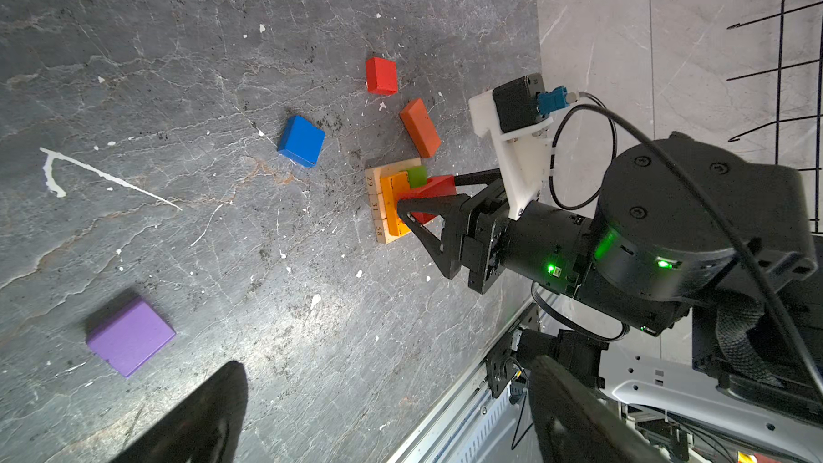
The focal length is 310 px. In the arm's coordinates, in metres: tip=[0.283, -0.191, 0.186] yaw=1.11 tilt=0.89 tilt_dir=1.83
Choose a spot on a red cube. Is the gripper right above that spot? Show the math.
Red cube: at (382, 83)
Where the gripper would land: (221, 293)
Offset right in the image ≈ 0.136 m
Offset up in the image ≈ 0.183 m
Image right, in the arm's axes = (cos(yaw), sin(yaw)) = (cos(1.11), sin(1.11)) = (0.445, 0.896)
Image up, in the arm's axes = (-sin(yaw), cos(yaw)) = (-0.896, 0.445)
Move = offset right × image right + offset up × image up = 0.136 × (0.445, 0.896) + 0.183 × (-0.896, 0.445) = (-0.103, 0.203) m
Target = tip + move = (0.283, -0.191) + (-0.103, 0.203) = (0.180, 0.012) m
Distance to move = √((-0.103)² + 0.203²) = 0.228 m
Lined up (within 0.02 m)? 0.228 ≥ 0.02, so no
